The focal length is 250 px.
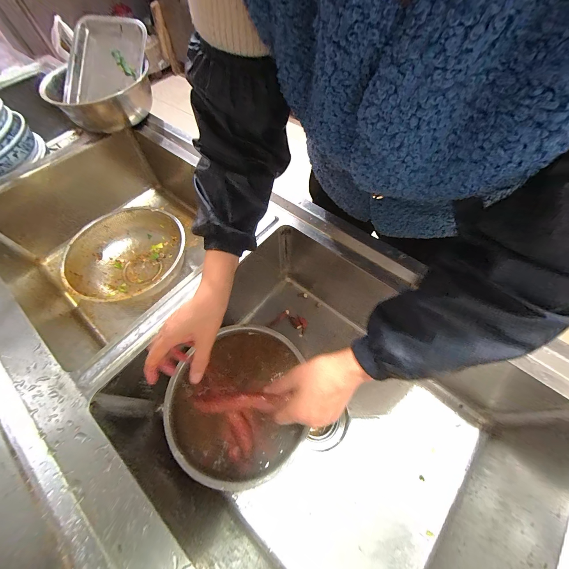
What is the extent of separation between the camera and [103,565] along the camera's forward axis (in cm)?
25.1

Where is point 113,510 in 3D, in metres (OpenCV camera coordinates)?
(-0.186, 0.247, 0.275)

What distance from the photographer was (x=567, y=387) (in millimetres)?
320

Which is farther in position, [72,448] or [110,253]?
[110,253]

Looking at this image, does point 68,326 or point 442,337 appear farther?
point 68,326

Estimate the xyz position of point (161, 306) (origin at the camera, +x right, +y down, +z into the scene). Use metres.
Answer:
(-0.192, 0.034, 0.393)

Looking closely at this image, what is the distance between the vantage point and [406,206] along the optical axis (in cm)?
36.2

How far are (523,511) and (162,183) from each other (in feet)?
3.221

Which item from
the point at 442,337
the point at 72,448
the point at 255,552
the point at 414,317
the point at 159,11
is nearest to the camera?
the point at 442,337

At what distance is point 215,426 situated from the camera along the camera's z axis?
41.3 cm

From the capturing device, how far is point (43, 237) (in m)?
0.613

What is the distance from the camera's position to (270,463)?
0.382 metres

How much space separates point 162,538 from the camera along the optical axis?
26.5 centimetres

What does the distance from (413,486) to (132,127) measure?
95.0cm

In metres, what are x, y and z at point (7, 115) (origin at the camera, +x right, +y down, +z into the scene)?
(-0.605, -0.370, 0.550)

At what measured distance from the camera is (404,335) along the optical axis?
24.5cm

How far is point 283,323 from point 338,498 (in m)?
0.322

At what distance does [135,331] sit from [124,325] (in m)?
0.247

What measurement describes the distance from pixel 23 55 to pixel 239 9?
233.8 cm

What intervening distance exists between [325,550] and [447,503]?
204 millimetres

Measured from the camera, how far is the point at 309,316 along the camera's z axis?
57.3cm

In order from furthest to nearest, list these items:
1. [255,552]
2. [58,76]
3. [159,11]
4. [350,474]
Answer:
[159,11] → [58,76] → [350,474] → [255,552]
